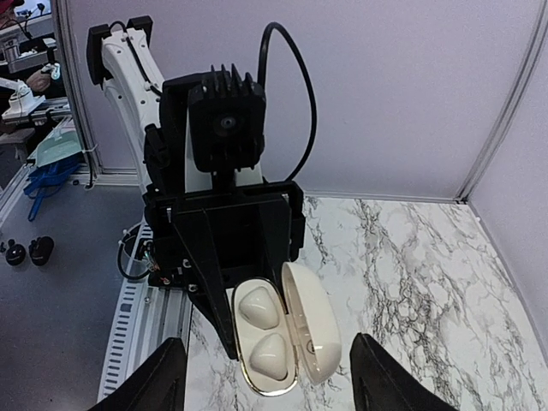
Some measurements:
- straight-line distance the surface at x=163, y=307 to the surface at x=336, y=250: 33.4 cm
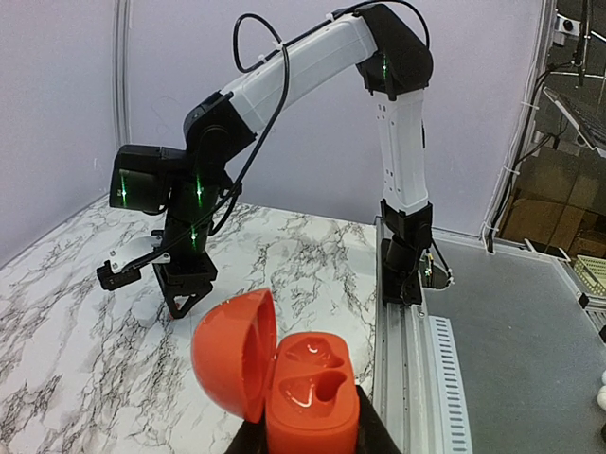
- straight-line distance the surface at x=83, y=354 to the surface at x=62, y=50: 64.8 cm
